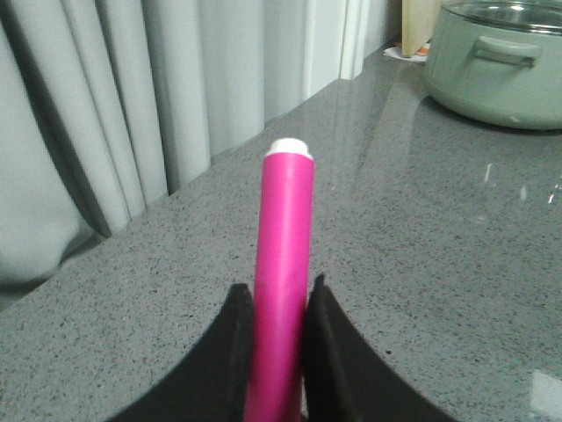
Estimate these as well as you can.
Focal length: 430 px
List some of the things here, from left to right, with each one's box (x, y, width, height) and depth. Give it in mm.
gray curtain: [0, 0, 370, 287]; 364 mm
green cooking pot: [424, 0, 138, 129]; 535 mm

